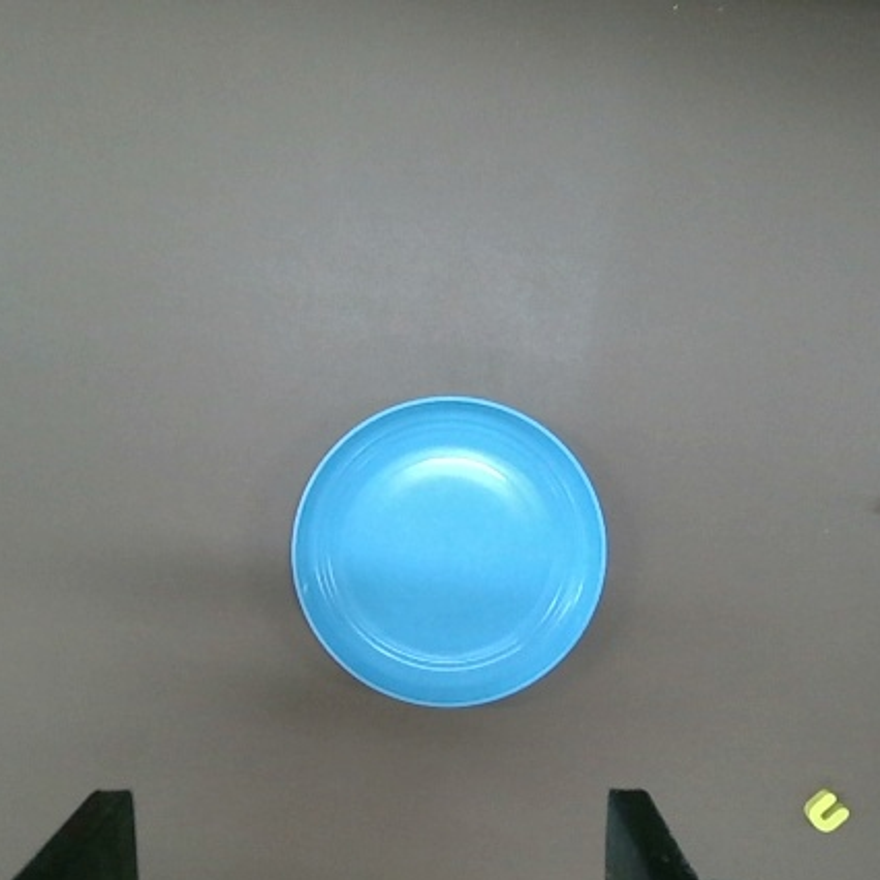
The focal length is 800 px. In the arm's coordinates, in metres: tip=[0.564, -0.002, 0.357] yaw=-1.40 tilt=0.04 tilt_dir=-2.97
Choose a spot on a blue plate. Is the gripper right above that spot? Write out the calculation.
Blue plate: pixel (449, 554)
Going straight down, the gripper lands at: (408, 529)
Gap right in the image ≈ 0.027 m
Gap up in the image ≈ -0.017 m
Image right, in the arm's axes = (cos(yaw), sin(yaw)) = (cos(-1.40), sin(-1.40)) = (0.170, -0.985)
Image up, in the arm's axes = (-sin(yaw), cos(yaw)) = (0.985, 0.170)
Move = gap right × image right + gap up × image up = 0.027 × (0.170, -0.985) + (-0.017) × (0.985, 0.170) = (-0.012, -0.029) m
Target = tip + move = (0.564, -0.002) + (-0.012, -0.029) = (0.552, -0.031) m
Distance to move = √((-0.012)² + (-0.029)²) = 0.031 m
Lined up (within 0.02 m)? 0.031 ≥ 0.02, so no
